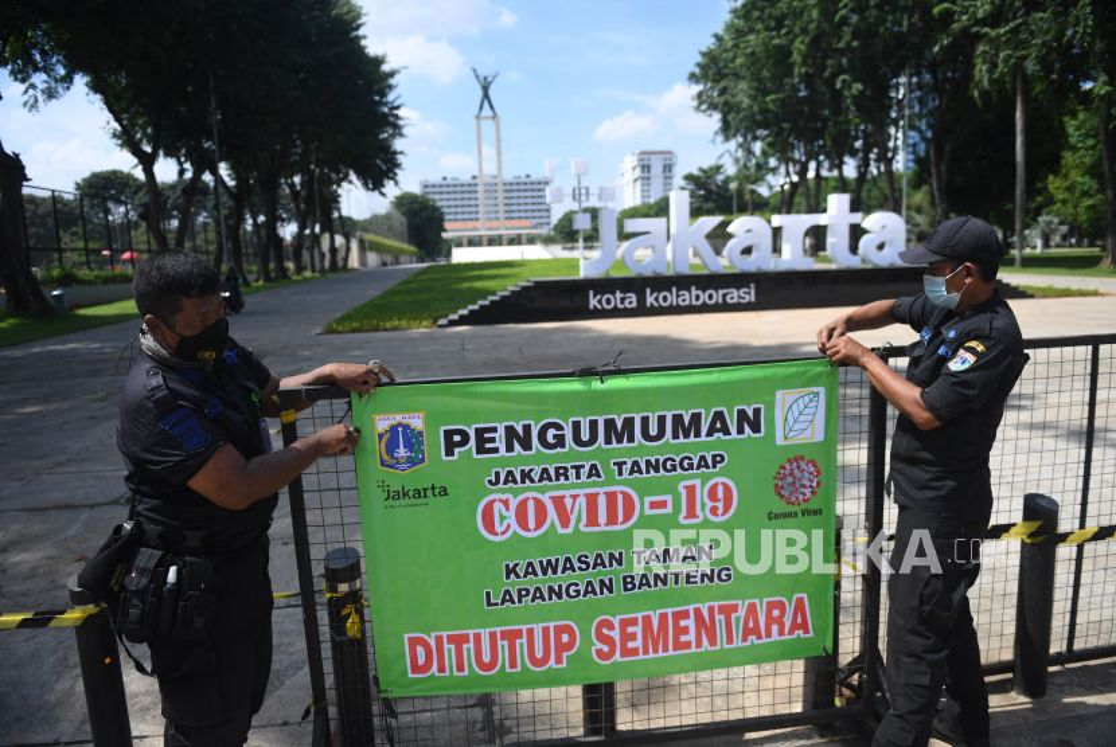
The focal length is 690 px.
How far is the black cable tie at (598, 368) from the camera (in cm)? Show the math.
Edges: (573, 373), (624, 351)
Physical size ≈ 19.7 cm
Size in pixels = √((624 − 573)² + (373 − 351)²) = 56 px
Distance from the camera = focal length × physical size / size in pixels = 690 × 19.7 / 56 = 242.7 cm
